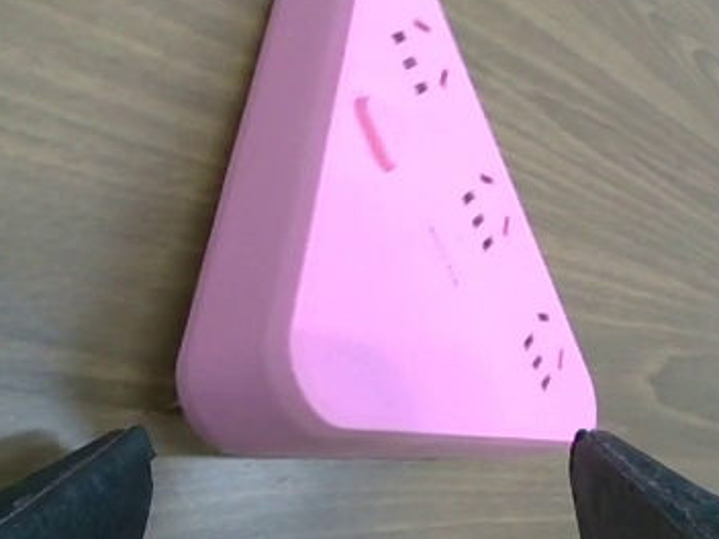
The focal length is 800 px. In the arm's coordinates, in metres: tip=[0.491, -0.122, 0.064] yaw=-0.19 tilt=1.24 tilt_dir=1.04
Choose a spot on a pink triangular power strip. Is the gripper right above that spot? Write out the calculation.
Pink triangular power strip: pixel (378, 311)
Spot straight below the gripper: (350, 446)
Gap right in the image ≈ 0.006 m
Gap up in the image ≈ 0.027 m
Image right, in the arm's axes = (cos(yaw), sin(yaw)) = (cos(-0.19), sin(-0.19)) = (0.982, -0.189)
Image up, in the arm's axes = (-sin(yaw), cos(yaw)) = (0.189, 0.982)
Move = gap right × image right + gap up × image up = 0.006 × (0.982, -0.189) + 0.027 × (0.189, 0.982) = (0.011, 0.025) m
New position = tip + move = (0.491, -0.122) + (0.011, 0.025) = (0.502, -0.097) m
Length of the move = √(0.011² + 0.025²) = 0.027 m
Lined up (within 0.02 m)? 0.027 ≥ 0.02, so no
